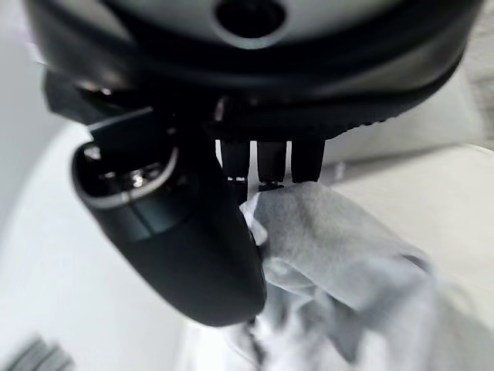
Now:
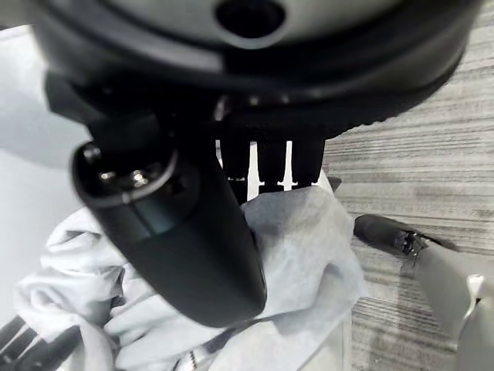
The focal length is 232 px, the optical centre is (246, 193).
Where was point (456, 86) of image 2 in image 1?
out of view
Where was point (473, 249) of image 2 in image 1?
out of view
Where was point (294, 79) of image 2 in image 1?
on the gripper
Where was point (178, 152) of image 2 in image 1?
on the gripper
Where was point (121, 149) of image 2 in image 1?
on the gripper
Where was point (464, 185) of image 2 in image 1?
out of view
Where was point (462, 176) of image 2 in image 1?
out of view
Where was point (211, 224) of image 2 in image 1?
on the gripper
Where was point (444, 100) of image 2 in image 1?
out of view
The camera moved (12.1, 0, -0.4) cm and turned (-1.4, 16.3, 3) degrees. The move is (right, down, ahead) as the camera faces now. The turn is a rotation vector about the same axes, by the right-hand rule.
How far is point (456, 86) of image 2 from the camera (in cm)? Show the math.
Match in image 1: out of view, so can't triangulate
Depth ≈ 53.0 cm
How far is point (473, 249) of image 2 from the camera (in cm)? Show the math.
Match in image 1: out of view, so can't triangulate
Depth ≈ 49.7 cm
